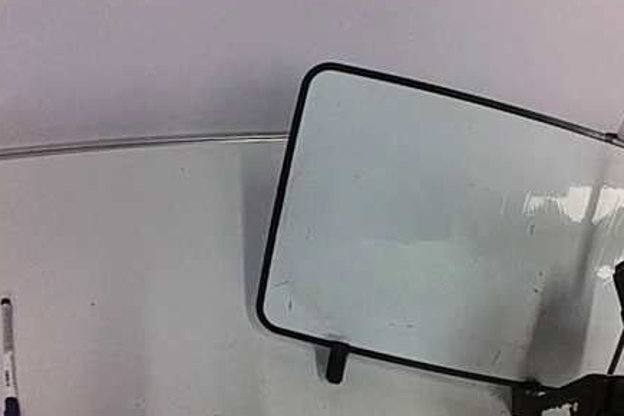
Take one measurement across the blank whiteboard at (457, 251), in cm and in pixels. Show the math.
Real span ~ 20.8 cm
Opposite edges: (430, 366), (494, 103)
Span in pixels = sqrt((494 - 430)**2 + (366 - 103)**2) = 271 px
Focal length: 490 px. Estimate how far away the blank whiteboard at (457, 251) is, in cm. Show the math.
Distance from the camera = focal length * real span / span in pixels = 490 * 20.8 / 271 = 37.6 cm
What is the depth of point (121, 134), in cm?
55.9
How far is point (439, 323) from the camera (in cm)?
37.0
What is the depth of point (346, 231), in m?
0.361
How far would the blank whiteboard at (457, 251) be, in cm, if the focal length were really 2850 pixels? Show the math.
Distance from the camera = focal length * real span / span in pixels = 2850 * 20.8 / 271 = 218.7 cm
